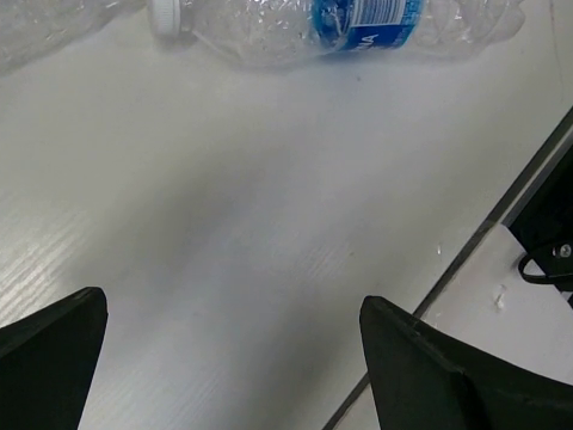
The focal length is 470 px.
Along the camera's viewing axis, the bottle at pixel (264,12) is twenty-nine centimetres out.
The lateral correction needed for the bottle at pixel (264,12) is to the right.
